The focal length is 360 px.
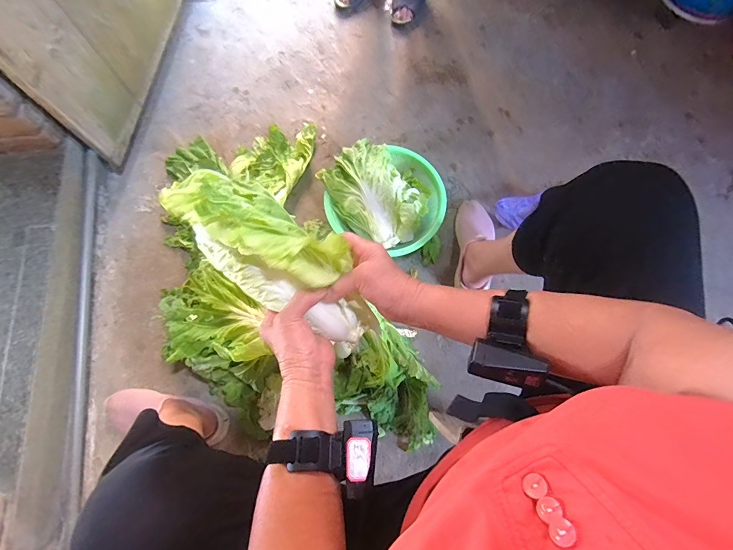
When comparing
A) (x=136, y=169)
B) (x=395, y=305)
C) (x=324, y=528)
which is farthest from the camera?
(x=136, y=169)

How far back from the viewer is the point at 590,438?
0.196 metres

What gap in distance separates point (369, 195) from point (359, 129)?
1.010 feet

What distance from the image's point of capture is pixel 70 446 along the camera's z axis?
74.5 cm

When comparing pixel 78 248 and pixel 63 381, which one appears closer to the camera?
pixel 63 381

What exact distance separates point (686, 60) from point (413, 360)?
1242 millimetres

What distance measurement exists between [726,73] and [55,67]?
1.770 meters

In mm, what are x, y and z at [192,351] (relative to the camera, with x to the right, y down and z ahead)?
(-332, 146, 690)

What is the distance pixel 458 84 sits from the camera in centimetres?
107.7

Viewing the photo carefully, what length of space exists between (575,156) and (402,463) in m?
0.937

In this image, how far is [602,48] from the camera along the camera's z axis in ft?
3.656

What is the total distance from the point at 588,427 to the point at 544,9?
1.426 meters

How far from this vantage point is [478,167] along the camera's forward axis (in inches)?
39.39

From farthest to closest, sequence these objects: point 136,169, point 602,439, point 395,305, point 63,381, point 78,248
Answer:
1. point 136,169
2. point 78,248
3. point 63,381
4. point 395,305
5. point 602,439

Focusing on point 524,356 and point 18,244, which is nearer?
point 524,356

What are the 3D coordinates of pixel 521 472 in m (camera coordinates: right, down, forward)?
(0.090, 0.115, 0.209)

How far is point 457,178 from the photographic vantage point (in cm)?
99.1

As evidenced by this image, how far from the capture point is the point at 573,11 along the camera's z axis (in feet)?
3.817

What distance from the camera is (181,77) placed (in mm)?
1069

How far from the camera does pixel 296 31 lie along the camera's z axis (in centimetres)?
113.2

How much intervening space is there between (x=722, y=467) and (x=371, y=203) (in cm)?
73.6

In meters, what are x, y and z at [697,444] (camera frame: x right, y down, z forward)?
(0.158, 0.081, 0.173)

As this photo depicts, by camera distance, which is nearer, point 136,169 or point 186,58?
point 136,169
